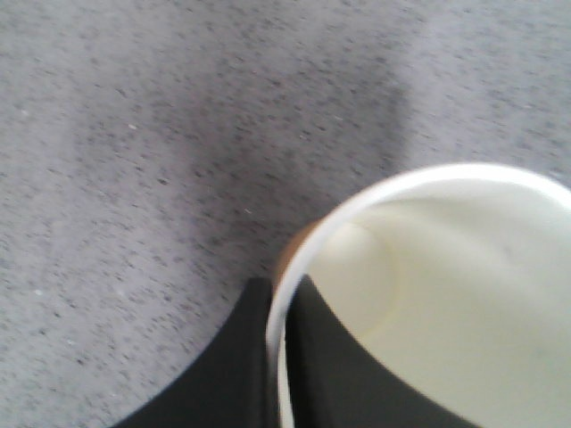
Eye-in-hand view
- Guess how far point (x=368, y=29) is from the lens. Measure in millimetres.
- 236 millimeters.
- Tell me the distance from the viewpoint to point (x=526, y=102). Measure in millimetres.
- 233 millimeters.
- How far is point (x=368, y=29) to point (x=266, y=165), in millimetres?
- 90 millimeters.
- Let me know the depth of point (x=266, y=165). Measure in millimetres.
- 228 millimeters.
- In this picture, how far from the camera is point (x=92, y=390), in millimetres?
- 218 millimeters.
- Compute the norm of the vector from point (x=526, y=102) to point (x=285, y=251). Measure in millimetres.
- 147 millimeters.
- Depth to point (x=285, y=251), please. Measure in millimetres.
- 218 millimeters.
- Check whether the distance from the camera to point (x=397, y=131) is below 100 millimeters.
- No.
